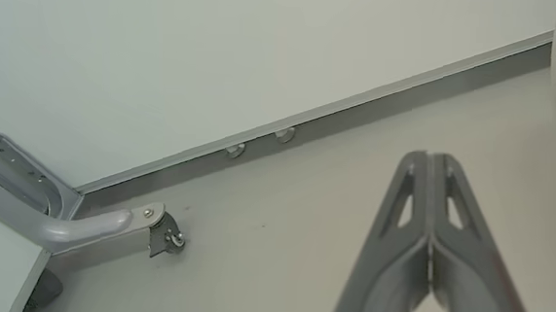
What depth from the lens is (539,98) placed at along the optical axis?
607 mm

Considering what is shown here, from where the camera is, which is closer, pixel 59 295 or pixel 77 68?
pixel 77 68

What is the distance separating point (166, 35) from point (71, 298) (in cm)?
45.8

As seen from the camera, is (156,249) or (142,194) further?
(142,194)

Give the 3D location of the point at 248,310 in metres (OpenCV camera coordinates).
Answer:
(-0.033, 0.197, 0.653)

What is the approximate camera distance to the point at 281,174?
2.627 feet

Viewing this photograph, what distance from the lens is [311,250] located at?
661 millimetres

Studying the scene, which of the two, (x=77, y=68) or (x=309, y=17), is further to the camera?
(x=77, y=68)

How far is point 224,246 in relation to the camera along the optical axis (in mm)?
760

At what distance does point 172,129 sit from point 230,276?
25.0 cm

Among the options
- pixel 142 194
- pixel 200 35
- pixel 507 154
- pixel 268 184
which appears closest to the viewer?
pixel 507 154

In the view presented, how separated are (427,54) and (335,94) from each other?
0.504ft

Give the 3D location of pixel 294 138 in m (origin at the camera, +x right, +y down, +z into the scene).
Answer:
(0.030, -0.030, 0.848)

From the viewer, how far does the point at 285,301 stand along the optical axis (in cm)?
62.8

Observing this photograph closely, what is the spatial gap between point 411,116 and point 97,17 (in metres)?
0.450

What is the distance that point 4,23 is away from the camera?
0.716m

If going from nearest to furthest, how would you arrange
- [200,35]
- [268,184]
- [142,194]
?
[200,35], [268,184], [142,194]

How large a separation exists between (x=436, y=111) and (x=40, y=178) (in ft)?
2.137

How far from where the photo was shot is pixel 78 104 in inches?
31.42

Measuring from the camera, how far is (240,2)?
0.646 metres

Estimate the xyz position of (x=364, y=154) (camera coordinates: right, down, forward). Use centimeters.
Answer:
(13.0, -0.2, 72.7)

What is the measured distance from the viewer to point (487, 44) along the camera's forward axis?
2.045ft

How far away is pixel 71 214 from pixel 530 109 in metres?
0.769
